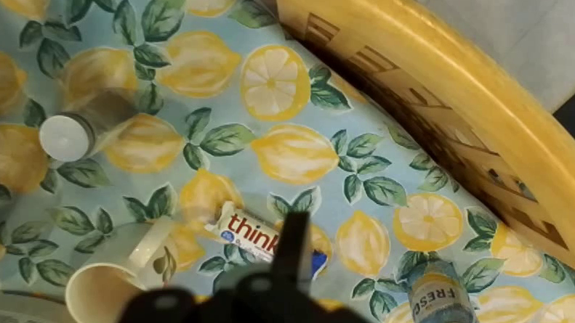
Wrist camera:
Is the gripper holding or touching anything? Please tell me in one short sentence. The dark gripper is in front of the wrapped bar, but it's unclear whether it is touching it.
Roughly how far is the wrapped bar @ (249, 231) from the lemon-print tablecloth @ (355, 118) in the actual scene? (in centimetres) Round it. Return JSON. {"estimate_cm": 17}
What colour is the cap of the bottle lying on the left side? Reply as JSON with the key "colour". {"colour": "white"}
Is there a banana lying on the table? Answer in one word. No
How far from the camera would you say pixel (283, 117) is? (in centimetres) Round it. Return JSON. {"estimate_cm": 57}
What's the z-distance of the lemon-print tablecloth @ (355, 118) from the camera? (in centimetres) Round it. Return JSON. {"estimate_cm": 57}
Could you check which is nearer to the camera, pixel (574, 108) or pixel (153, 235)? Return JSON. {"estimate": "pixel (153, 235)"}
